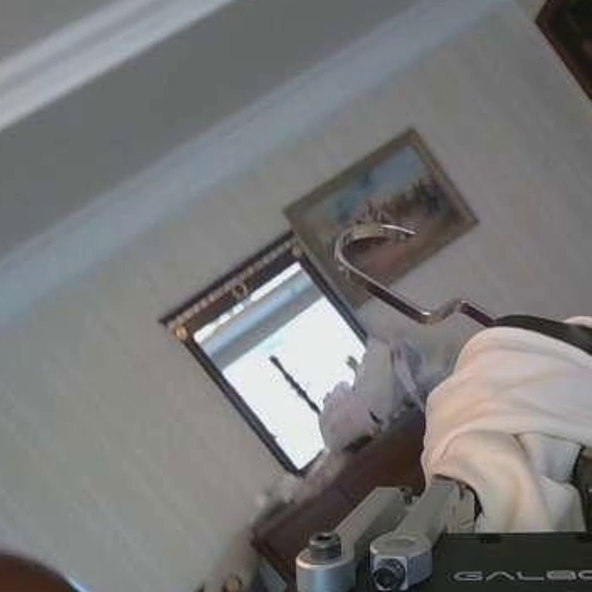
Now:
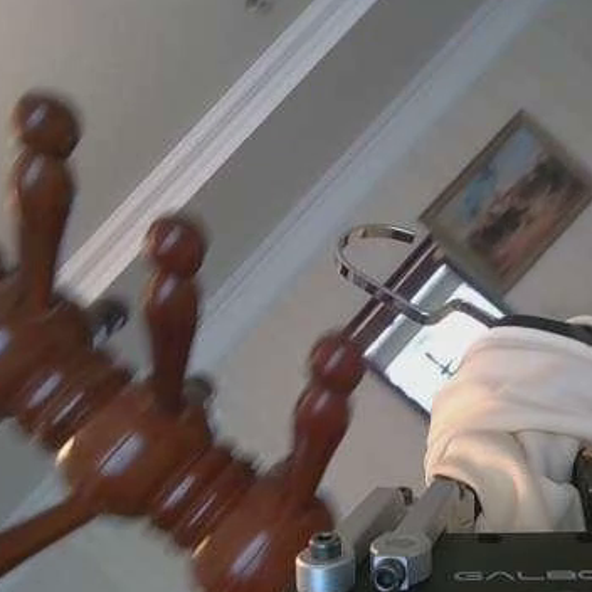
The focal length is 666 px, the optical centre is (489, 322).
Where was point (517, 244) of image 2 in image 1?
[380, 259]
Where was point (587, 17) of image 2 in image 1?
[495, 58]
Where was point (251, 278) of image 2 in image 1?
[80, 232]
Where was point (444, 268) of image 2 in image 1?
[297, 268]
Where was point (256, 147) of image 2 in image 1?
[112, 87]
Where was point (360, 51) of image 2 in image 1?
[253, 21]
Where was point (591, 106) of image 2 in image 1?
[481, 142]
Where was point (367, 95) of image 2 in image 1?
[254, 70]
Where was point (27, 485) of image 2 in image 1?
out of view
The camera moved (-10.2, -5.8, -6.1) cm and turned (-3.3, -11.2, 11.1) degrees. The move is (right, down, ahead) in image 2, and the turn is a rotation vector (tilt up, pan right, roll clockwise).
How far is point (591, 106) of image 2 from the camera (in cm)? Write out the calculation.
Match in image 1: (481, 142)
Lens distortion: small
Without the rotation = (481, 142) rotated by (3.3, 11.2, -11.1) degrees = (573, 90)
Parallax in x = 573 - 591 = -18 px
Pixels from centre = 573 - 489 = 84 px
Depth = (focal length × move right - pixels from centre × move ahead) / parallax = (666 × (-10.2) - 84 × (-6.1)) / (-18) = (-6793.2 - (-512.4)) / (-18) = -6280.8 / (-18) = 348.9 cm
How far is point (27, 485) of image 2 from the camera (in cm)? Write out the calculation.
Match in image 1: out of view, so can't triangulate
Depth by eye ≈ 298.5 cm
